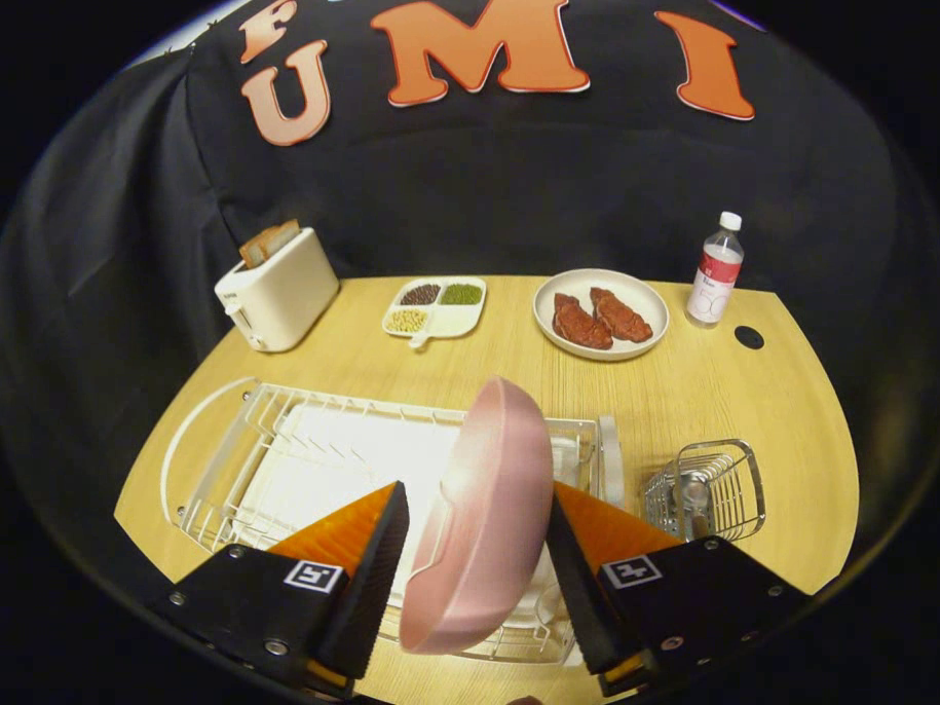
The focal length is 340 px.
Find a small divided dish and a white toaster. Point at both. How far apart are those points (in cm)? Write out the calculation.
Small divided dish: pixel (448, 321), depth ≈ 49.7 cm
White toaster: pixel (275, 297), depth ≈ 44.4 cm
Offset in the image plane ≈ 26.5 cm
Depth offset = 49.7 - 44.4 = 5.3 cm
Distance = sqrt(offset in the image plane^2 + depth offset^2) = sqrt(26.5^2 + 5.3^2) = 27.0 cm
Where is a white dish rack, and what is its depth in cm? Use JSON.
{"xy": [316, 446], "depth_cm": 34.7}
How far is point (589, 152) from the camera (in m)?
0.426
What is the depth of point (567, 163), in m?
0.452
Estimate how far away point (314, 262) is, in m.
0.528
